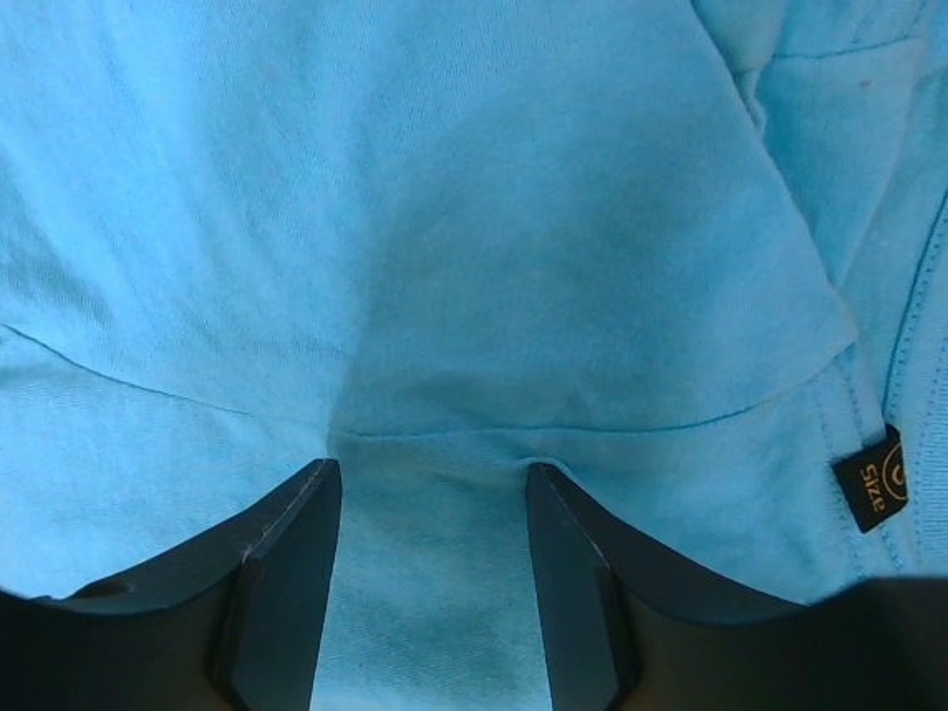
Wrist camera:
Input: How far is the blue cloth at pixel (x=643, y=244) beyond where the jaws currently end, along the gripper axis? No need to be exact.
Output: 0.03m
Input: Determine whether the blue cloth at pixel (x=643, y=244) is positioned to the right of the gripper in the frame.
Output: Yes
